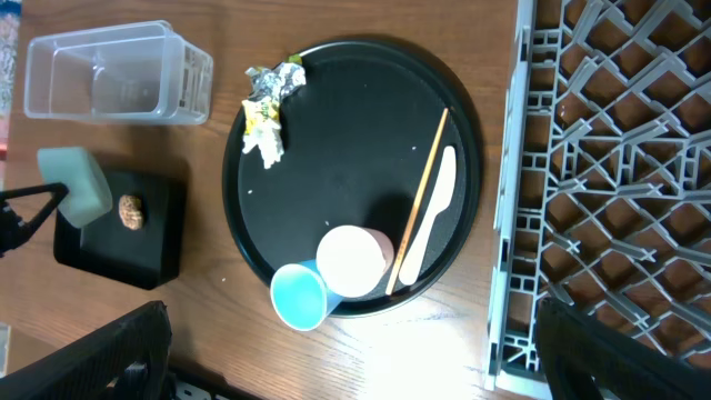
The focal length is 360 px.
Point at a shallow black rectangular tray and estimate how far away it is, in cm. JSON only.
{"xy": [124, 255], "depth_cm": 63.5}
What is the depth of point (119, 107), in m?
0.646
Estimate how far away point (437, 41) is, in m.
0.445
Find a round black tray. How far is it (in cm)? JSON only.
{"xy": [361, 116], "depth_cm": 47.6}
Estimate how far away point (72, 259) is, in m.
0.662
